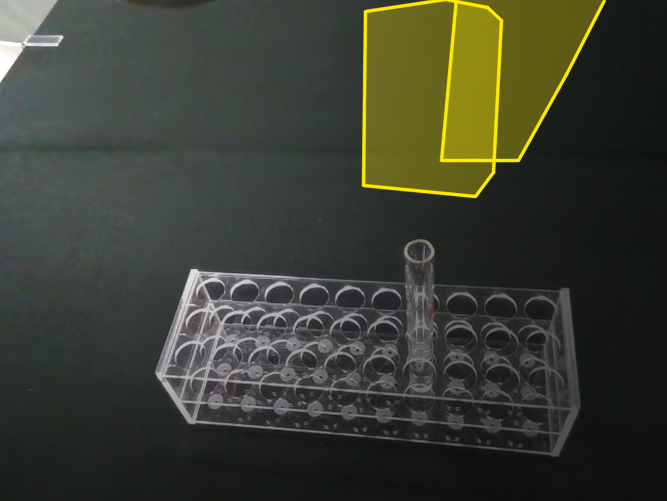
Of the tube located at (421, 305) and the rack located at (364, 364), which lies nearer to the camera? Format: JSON {"value": "tube"}
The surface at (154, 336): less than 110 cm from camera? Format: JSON {"value": true}
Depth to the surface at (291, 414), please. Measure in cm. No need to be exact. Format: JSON {"value_cm": 45}
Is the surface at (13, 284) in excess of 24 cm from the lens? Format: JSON {"value": true}
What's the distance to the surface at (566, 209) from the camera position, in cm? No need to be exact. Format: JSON {"value_cm": 54}
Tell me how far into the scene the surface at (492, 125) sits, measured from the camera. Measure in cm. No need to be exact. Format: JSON {"value_cm": 62}
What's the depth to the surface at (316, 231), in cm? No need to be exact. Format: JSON {"value_cm": 56}
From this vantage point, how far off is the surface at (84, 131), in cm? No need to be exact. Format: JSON {"value_cm": 67}
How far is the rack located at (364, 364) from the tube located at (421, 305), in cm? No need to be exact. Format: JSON {"value_cm": 9}
